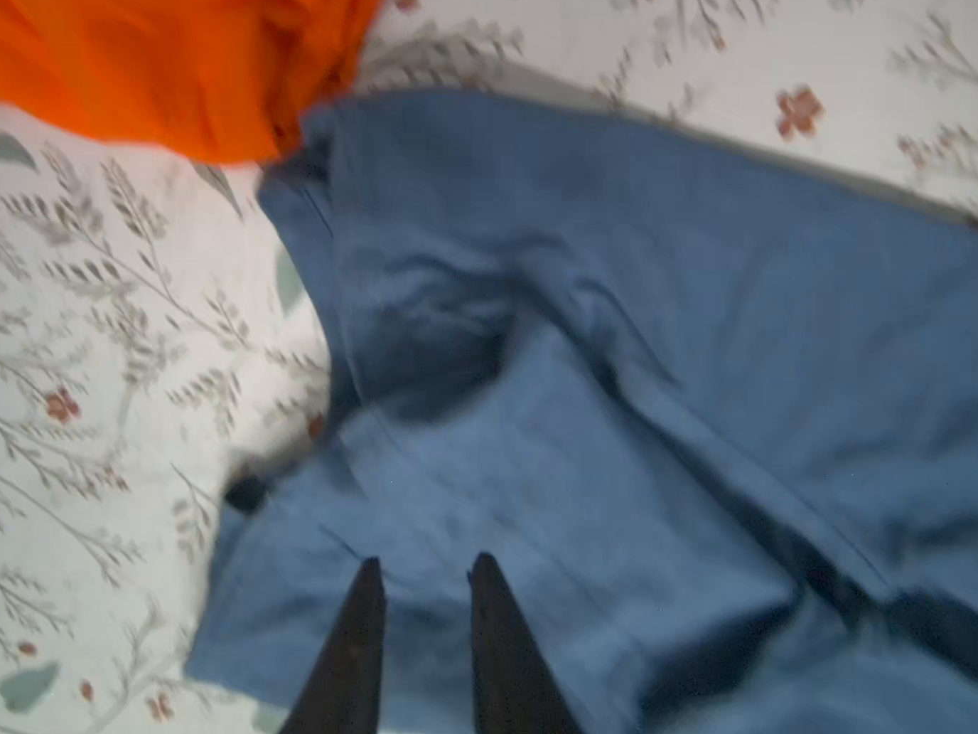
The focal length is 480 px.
Should the robot move its gripper left or right to get away from the blue cloth @ (706, 385)?
left

Taking the bright orange t-shirt @ (152, 11) as the starting point, is the blue cloth @ (706, 385) up or down in the frame?
down

Compared to the blue cloth @ (706, 385), does the bright orange t-shirt @ (152, 11) lie to the left or the right in this wrist-camera image?
left

